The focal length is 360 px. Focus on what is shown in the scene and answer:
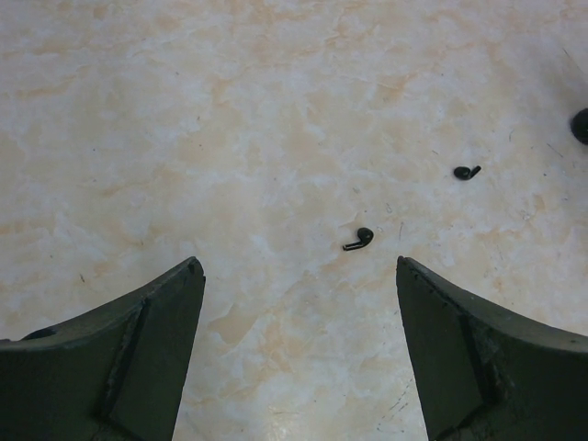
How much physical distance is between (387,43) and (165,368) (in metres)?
0.446

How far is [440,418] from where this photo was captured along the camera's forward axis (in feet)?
0.334

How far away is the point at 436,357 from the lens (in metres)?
0.104

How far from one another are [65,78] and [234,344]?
31.9cm

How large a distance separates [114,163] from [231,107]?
0.130m

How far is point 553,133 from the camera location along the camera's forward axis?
42.5 cm

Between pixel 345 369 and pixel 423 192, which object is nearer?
pixel 345 369

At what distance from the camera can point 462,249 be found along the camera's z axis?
1.184 feet

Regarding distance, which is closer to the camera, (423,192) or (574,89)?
(423,192)

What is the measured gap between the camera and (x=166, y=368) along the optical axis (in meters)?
0.107

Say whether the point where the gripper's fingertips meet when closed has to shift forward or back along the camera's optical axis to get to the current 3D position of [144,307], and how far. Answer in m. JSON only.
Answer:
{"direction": "back", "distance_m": 0.056}

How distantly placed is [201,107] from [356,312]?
26.0cm

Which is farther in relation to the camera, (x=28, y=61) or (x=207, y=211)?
(x=28, y=61)

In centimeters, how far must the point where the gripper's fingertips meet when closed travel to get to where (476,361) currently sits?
7.9

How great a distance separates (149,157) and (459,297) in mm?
323

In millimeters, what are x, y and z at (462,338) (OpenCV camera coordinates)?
(41, 29, 89)

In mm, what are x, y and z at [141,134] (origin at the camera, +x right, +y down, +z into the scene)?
(-157, -86, 356)

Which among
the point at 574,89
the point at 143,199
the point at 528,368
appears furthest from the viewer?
the point at 574,89

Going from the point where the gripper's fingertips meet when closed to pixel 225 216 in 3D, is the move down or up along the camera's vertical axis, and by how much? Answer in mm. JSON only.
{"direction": "up", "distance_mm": 24}

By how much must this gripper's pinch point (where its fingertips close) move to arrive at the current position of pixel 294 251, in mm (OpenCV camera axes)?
(-5, 9, 189)

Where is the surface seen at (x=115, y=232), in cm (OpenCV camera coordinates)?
(-16.5, 1.1, 32.2)

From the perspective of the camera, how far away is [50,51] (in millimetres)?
373

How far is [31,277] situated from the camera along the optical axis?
11.87 inches

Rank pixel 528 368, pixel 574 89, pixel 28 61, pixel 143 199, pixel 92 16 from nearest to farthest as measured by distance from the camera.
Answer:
pixel 528 368, pixel 143 199, pixel 28 61, pixel 92 16, pixel 574 89

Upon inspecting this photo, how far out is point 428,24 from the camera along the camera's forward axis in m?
0.457

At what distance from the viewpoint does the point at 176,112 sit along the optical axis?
36.9 cm

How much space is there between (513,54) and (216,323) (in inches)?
19.13
